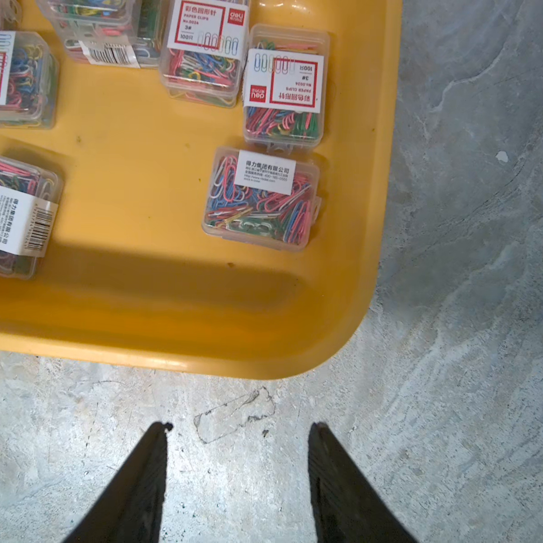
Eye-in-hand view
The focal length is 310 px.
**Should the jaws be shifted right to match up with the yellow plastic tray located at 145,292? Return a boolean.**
False

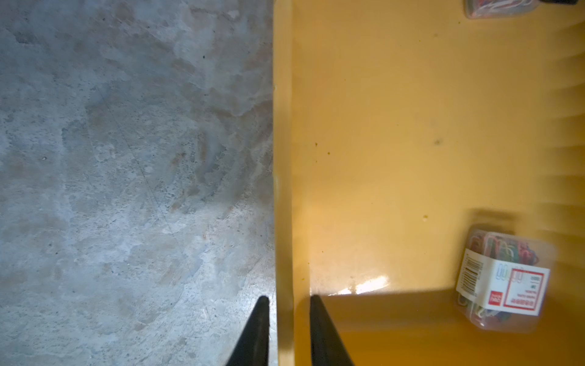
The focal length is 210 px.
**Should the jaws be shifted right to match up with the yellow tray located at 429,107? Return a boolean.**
True

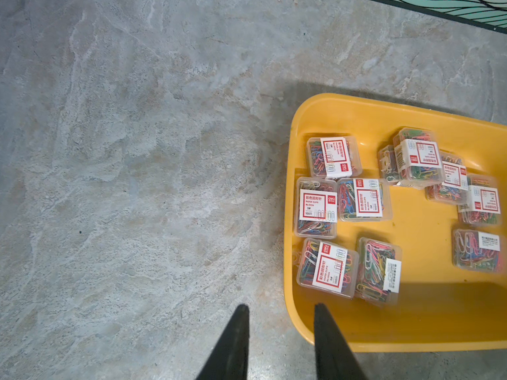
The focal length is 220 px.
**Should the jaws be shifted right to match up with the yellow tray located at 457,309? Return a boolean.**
True

